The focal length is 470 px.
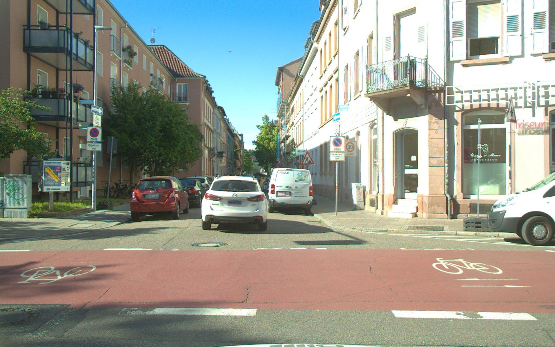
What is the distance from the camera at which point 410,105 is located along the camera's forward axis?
16.6 m

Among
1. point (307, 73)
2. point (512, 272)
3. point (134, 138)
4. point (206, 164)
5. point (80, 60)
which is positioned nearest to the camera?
point (512, 272)

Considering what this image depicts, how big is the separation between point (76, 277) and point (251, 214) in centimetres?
575

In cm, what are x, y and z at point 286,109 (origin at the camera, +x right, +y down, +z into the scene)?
(62, -833, 6709)

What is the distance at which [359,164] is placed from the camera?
22.7 metres

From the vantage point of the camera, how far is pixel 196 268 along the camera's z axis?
7.34 meters

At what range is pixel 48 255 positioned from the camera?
862 centimetres

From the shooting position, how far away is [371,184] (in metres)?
20.1

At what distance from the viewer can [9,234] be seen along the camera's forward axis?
1231cm

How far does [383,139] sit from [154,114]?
62.4ft

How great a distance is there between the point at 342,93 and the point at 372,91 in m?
9.52

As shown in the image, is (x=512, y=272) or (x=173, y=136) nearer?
(x=512, y=272)

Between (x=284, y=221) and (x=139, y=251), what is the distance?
7802 millimetres

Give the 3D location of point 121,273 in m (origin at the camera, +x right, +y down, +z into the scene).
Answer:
(-2.39, 1.46, 6.95)

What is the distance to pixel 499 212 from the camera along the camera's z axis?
1068 cm

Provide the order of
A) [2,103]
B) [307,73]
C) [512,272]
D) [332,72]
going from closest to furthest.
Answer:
1. [512,272]
2. [2,103]
3. [332,72]
4. [307,73]

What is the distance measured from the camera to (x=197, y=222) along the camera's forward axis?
49.4 feet

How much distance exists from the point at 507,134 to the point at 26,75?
63.8 ft

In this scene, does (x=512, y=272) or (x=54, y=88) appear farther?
(x=54, y=88)

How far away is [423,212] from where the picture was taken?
1610cm

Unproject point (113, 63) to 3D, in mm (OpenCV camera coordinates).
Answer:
(-11824, -7153, 32753)

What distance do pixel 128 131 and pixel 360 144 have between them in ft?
47.0

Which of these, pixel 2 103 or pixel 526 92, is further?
pixel 2 103
